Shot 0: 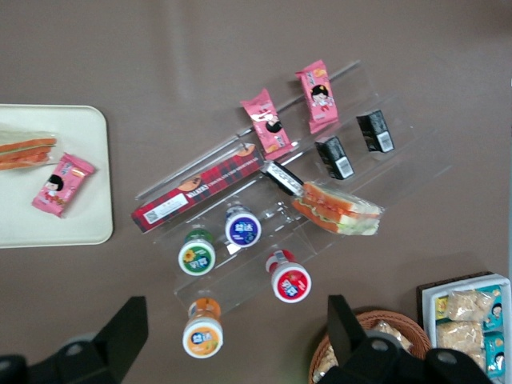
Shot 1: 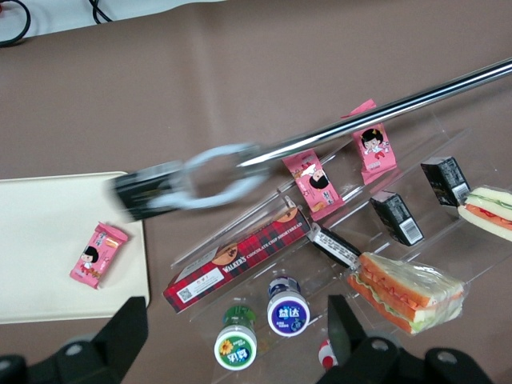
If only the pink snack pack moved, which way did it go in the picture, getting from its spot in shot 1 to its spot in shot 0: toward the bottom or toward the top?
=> toward the top
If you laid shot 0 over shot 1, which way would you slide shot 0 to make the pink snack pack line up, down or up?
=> down
